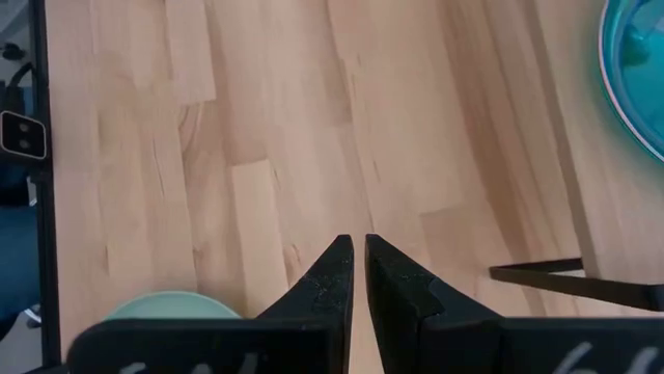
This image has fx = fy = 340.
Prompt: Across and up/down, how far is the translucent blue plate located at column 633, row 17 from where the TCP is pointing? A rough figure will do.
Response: 16 cm right; 8 cm up.

